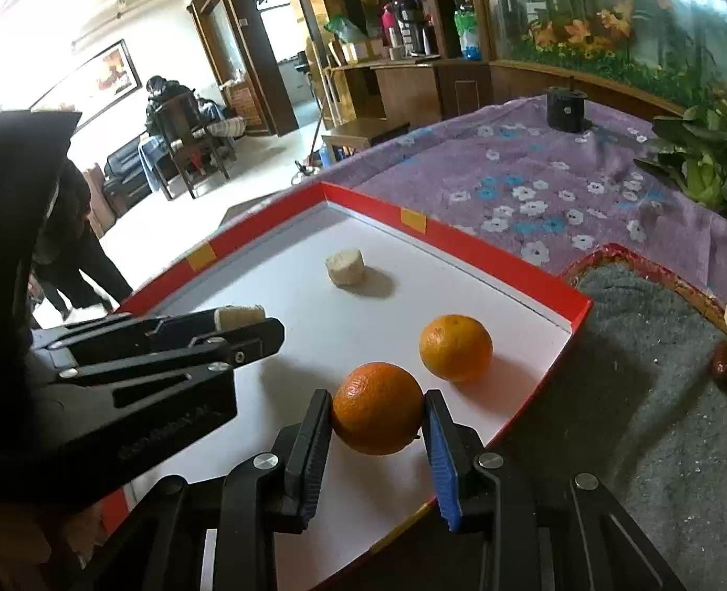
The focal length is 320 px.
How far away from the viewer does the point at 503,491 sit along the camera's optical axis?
6.0cm

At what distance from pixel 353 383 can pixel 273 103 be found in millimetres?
3889

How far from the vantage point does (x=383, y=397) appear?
0.102 meters

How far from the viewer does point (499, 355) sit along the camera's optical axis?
0.154 metres

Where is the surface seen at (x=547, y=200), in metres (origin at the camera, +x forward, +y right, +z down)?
(0.252, 0.167, -0.090)

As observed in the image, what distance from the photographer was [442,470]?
0.076m

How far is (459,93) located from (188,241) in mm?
1939

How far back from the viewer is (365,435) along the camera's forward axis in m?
0.100

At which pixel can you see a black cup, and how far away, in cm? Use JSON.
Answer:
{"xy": [566, 109], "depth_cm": 33.9}

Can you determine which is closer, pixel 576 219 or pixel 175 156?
pixel 576 219

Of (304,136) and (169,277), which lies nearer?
(169,277)

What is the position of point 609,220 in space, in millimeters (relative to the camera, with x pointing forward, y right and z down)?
(217, 213, -70)

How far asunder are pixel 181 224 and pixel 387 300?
8.801 ft

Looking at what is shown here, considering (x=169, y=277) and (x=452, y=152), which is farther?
(x=452, y=152)

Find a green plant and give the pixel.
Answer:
(704, 175)

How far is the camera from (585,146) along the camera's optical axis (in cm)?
31.9

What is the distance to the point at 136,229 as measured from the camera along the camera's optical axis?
2696mm

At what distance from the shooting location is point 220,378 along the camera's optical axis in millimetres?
92

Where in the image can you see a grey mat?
(656, 390)

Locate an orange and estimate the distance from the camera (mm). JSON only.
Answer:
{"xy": [376, 409], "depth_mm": 100}

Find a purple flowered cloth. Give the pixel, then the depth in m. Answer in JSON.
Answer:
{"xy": [526, 175], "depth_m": 0.287}

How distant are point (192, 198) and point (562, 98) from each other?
3.064 metres
